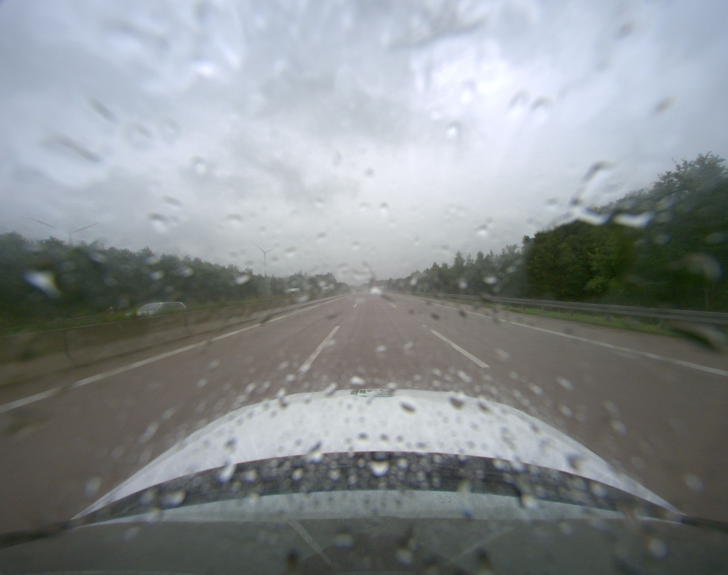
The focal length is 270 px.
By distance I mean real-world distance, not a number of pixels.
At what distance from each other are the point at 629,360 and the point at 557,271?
119 feet

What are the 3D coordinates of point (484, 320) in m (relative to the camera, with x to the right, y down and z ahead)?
(5.15, 1.52, 12.18)

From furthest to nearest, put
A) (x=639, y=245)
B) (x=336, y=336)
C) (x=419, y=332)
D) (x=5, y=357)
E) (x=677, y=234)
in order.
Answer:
(x=639, y=245), (x=677, y=234), (x=419, y=332), (x=336, y=336), (x=5, y=357)

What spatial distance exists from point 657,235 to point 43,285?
7983cm

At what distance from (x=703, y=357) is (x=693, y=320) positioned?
3.42 meters

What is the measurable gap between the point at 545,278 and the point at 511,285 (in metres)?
9.13

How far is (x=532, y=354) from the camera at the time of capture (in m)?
6.10

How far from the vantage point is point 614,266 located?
89.0 ft

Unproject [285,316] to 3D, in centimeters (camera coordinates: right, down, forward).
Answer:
(-487, 174, 1584)

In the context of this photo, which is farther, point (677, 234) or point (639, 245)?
point (639, 245)

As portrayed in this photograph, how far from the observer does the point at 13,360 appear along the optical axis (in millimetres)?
4646

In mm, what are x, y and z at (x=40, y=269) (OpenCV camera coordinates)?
(-52987, -2553, 43844)

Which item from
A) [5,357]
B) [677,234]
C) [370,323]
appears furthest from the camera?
[677,234]

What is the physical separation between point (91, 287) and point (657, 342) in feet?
248

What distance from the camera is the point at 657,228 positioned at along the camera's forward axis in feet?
67.1

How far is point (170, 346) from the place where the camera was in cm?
767

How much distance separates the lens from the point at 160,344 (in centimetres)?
768

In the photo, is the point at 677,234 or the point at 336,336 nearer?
the point at 336,336

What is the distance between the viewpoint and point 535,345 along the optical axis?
698cm

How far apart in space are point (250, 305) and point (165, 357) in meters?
7.88

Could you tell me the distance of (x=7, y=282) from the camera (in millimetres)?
39453

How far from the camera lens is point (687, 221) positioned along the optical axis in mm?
21857

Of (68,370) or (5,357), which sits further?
(68,370)
